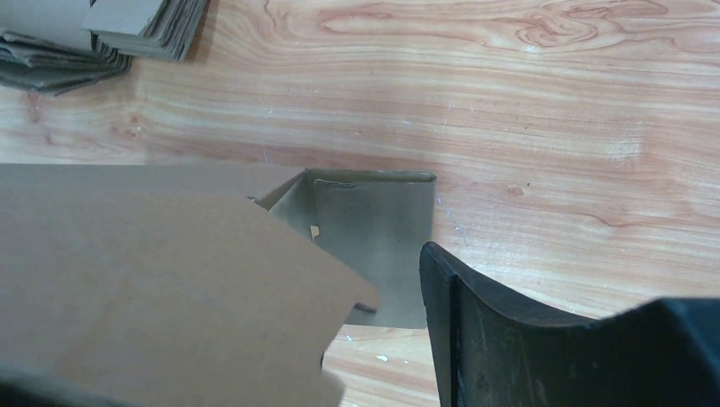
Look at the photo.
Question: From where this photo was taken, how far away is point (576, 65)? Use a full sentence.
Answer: Relative to the camera, point (576, 65) sits at a depth of 22.0 cm.

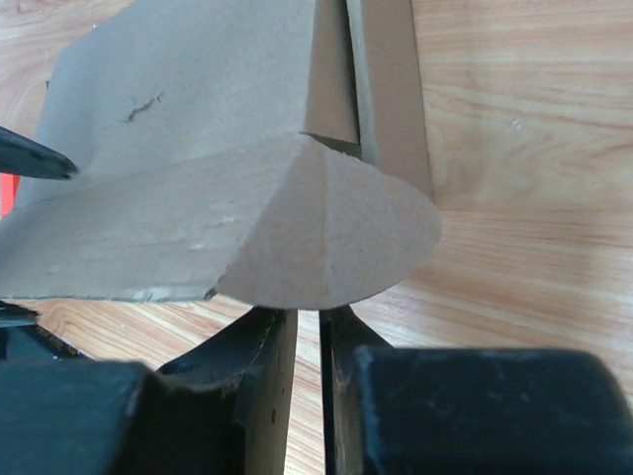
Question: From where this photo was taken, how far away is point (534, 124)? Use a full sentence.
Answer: Relative to the camera, point (534, 124) sits at a depth of 14.4 cm.

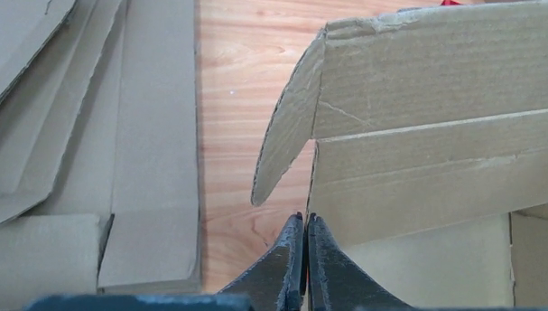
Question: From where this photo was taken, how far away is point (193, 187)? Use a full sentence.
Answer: Relative to the camera, point (193, 187) sits at a depth of 28.2 cm.

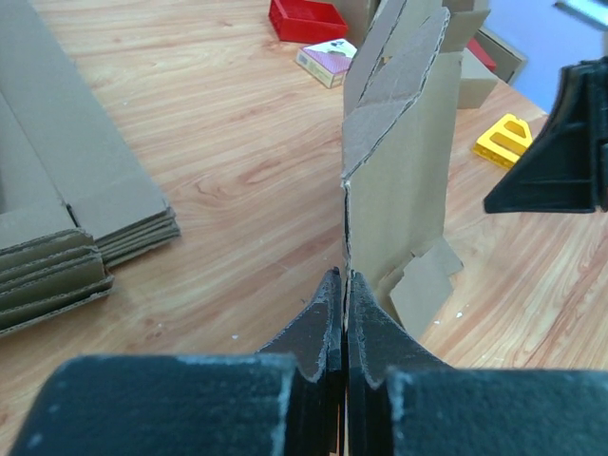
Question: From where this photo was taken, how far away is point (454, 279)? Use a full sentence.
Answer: Relative to the camera, point (454, 279) sits at a depth of 37.7 cm.

